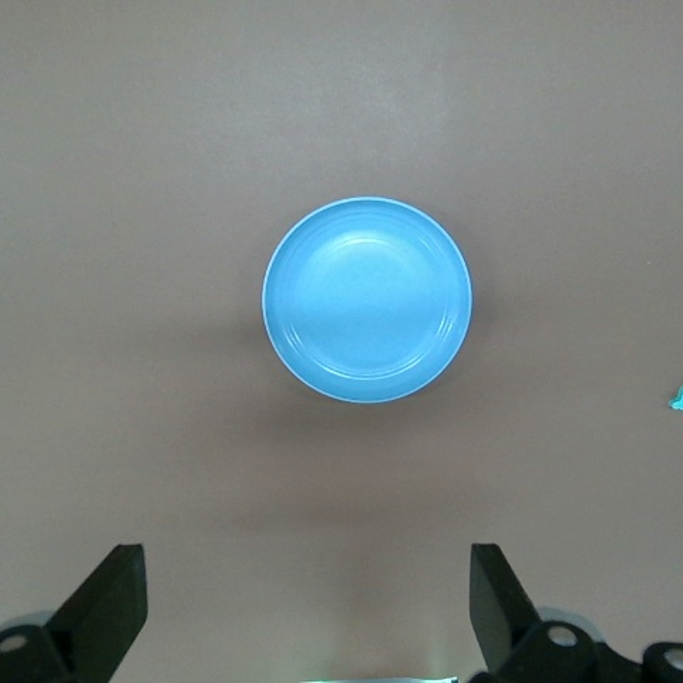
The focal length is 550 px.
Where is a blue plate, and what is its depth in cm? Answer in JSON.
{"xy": [366, 298], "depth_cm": 53.7}
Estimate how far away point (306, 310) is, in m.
0.539
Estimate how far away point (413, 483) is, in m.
0.591
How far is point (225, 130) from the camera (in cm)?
50.2
